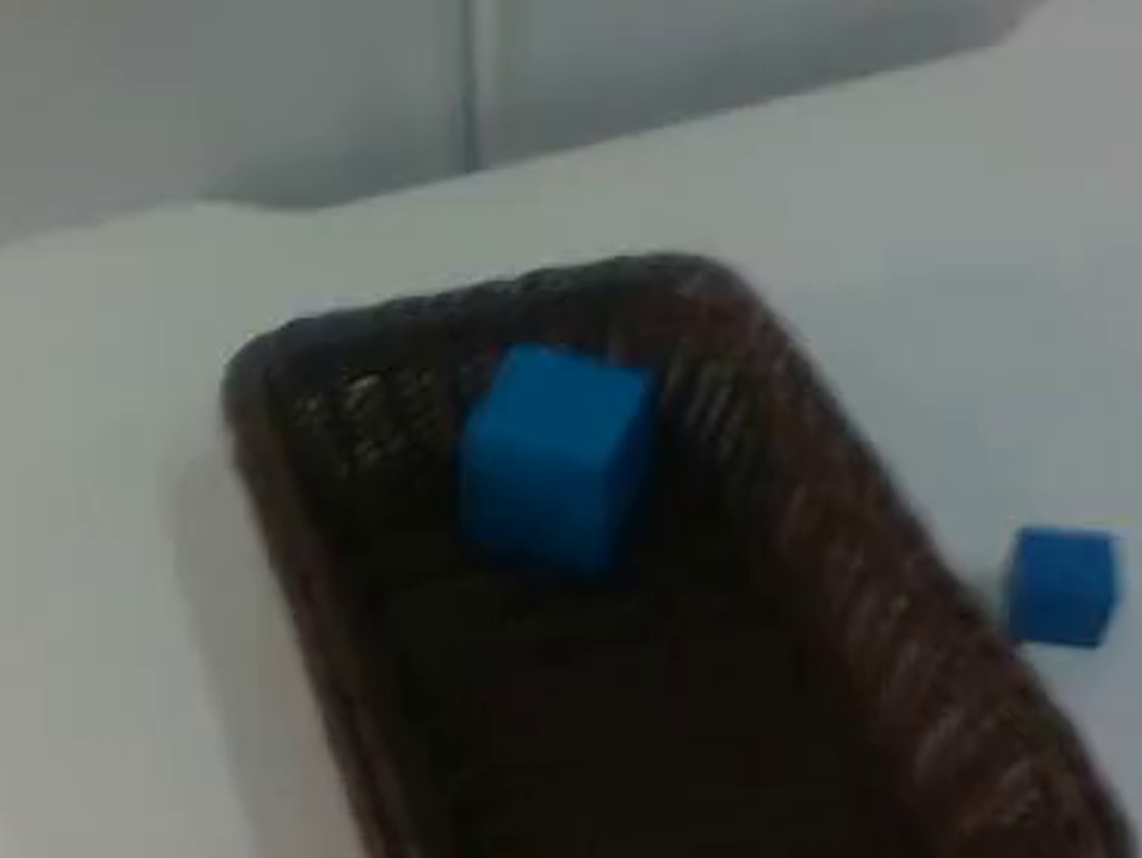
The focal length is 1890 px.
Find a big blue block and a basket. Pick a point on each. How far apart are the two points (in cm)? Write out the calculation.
Big blue block: at (560, 436), depth ~ 60.4 cm
Basket: at (745, 782), depth ~ 57.3 cm
Gap in the image plane ~ 11.8 cm
Depth gap = 60.4 - 57.3 = 3.1 cm
Straight-line distance = sqrt(gap in the image plane**2 + depth gap**2) = sqrt(11.8**2 + 3.1**2) = 12.2 cm
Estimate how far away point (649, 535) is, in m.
0.65
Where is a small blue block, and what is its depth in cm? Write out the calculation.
Pixel: (1060, 569)
Edges: (1059, 642), (1067, 531)
Span in the image = sqrt((1067 - 1059)**2 + (642 - 531)**2) = 111 px
Real span ~ 3.6 cm
Depth = focal length * real span / span in the image = 1890 * 3.6 / 111 = 61.3 cm
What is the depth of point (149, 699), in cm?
62.5
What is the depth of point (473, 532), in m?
0.64
